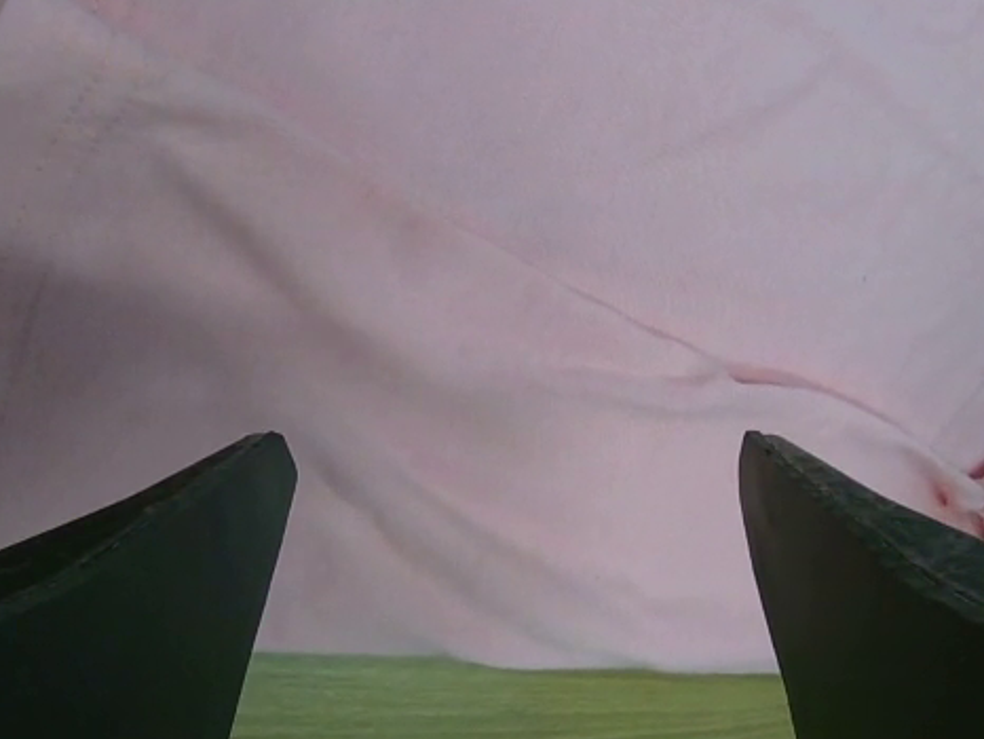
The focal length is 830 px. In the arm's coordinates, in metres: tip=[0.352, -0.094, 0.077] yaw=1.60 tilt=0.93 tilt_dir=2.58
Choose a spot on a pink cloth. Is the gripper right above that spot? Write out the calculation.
Pink cloth: at (509, 174)
Spot straight below the gripper: (365, 395)
Offset right in the picture ≈ 0.042 m
Offset up in the picture ≈ 0.053 m
Picture right, in the arm's axes = (cos(yaw), sin(yaw)) = (cos(1.60), sin(1.60)) = (-0.029, 1.000)
Picture up, in the arm's axes = (-sin(yaw), cos(yaw)) = (-1.000, -0.029)
Move = offset right × picture right + offset up × picture up = 0.042 × (-0.029, 1.000) + 0.053 × (-1.000, -0.029) = (-0.054, 0.040) m
Goal = tip + move = (0.352, -0.094) + (-0.054, 0.040) = (0.298, -0.054) m
Distance to move = √((-0.054)² + 0.040²) = 0.067 m
Lined up (within 0.02 m)? 0.067 ≥ 0.02, so no
